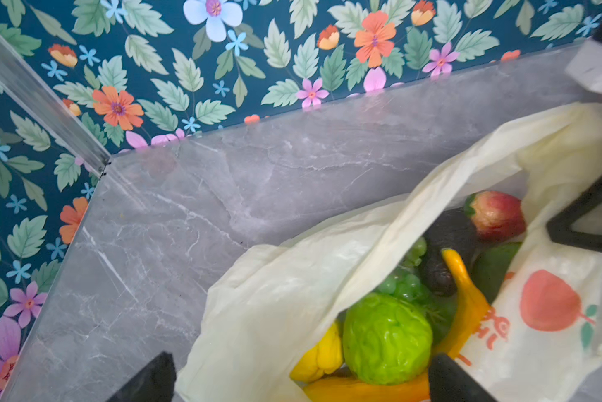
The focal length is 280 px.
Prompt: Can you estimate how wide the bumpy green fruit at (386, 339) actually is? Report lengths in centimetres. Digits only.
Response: 6.8

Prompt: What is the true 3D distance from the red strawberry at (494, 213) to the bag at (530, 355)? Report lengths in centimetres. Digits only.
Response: 14.3

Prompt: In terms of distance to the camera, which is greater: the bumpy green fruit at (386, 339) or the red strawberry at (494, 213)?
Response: red strawberry

